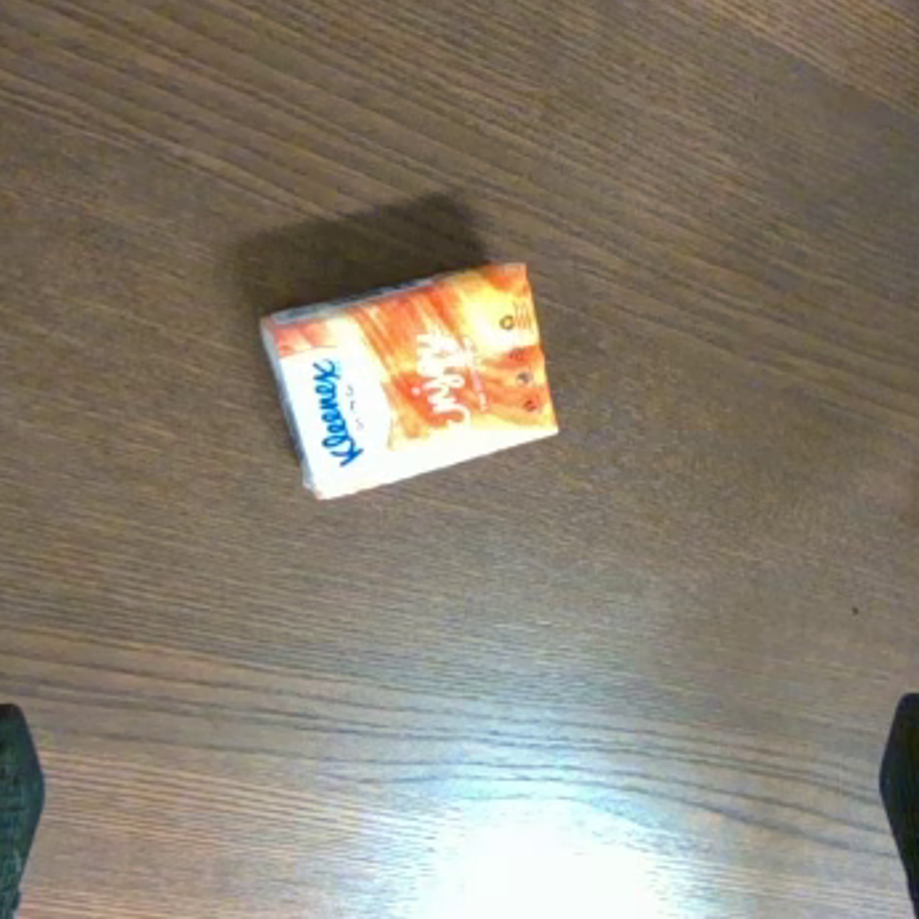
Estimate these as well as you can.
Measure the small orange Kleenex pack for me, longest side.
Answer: 0.075 meters.
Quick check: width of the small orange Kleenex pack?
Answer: 0.051 meters.
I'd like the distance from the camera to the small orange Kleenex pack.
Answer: 0.241 meters.
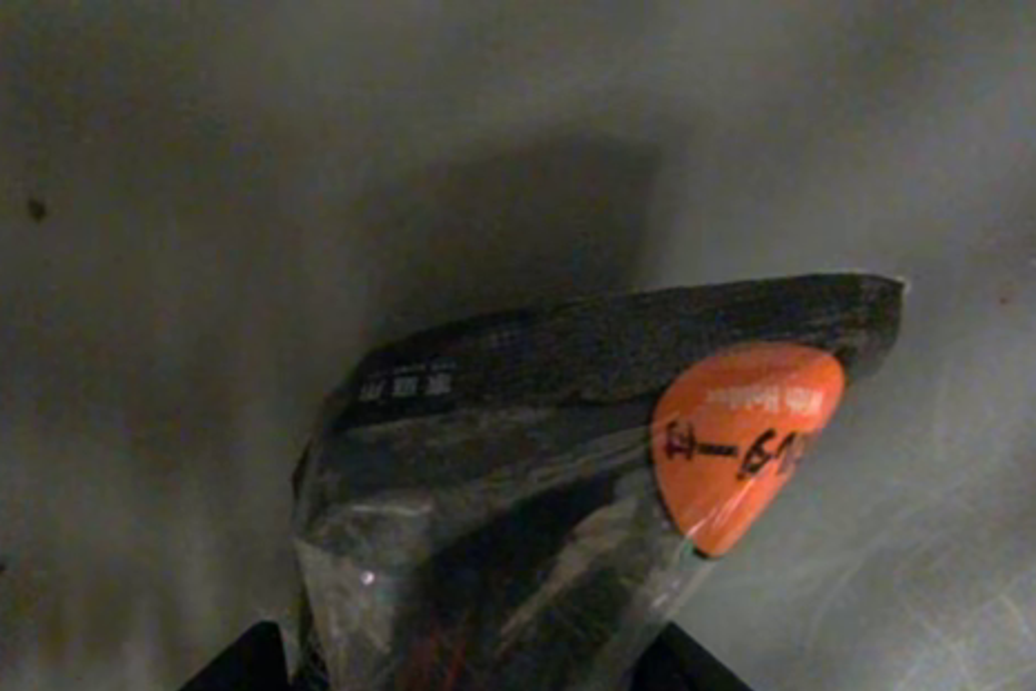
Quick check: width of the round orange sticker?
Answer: 0.019 meters.
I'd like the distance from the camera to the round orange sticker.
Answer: 0.064 meters.
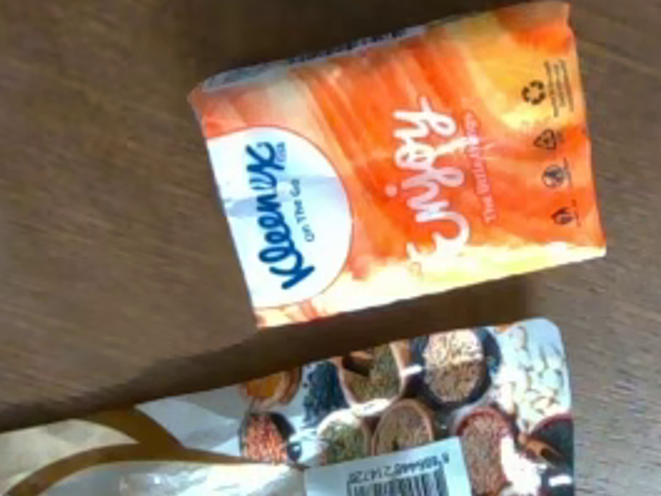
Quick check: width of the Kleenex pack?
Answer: 0.051 meters.
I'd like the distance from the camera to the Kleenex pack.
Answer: 0.158 meters.
